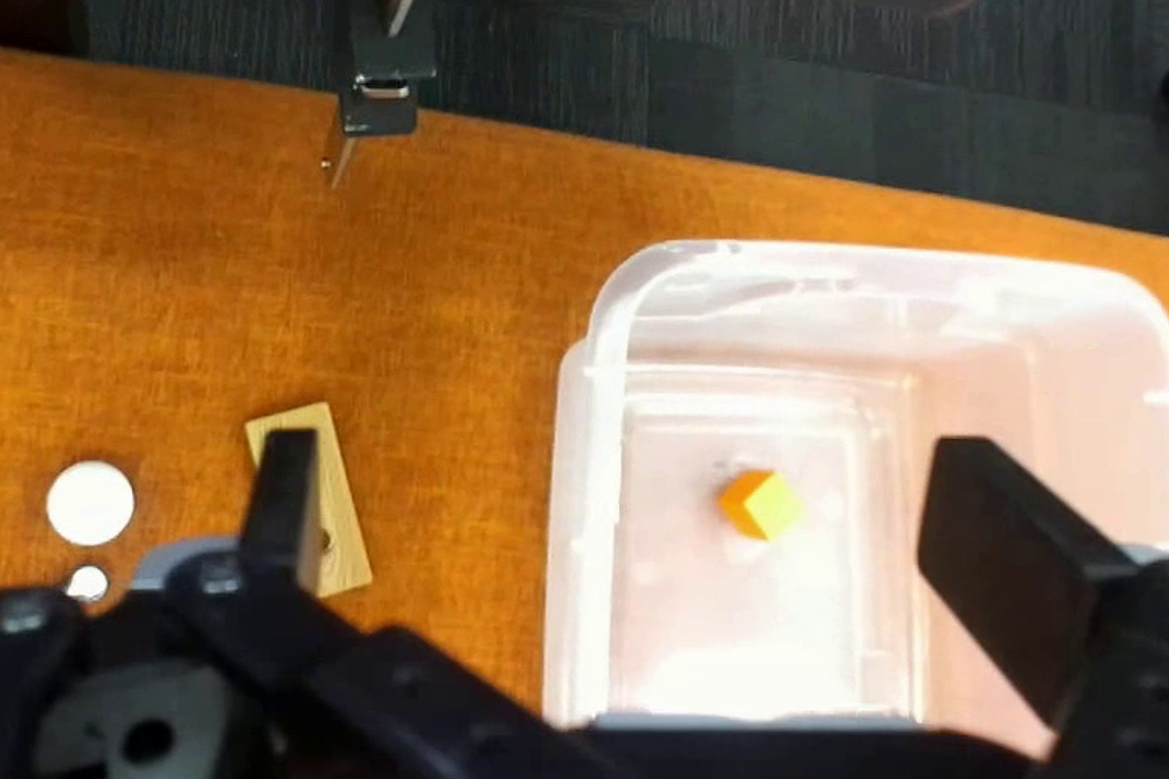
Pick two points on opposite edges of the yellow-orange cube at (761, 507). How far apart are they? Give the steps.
True size ~ 3.6 cm
Opposite edges: (733, 475), (783, 532)
Size in pixels = sqrt((783 - 733)**2 + (532 - 475)**2) = 76 px
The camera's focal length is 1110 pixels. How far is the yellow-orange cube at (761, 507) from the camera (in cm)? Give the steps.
Distance = focal length * true size / size in pixels = 1110 * 3.6 / 76 = 52.6 cm
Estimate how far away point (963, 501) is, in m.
0.150
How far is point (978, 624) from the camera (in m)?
0.146
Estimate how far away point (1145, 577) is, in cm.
11.9
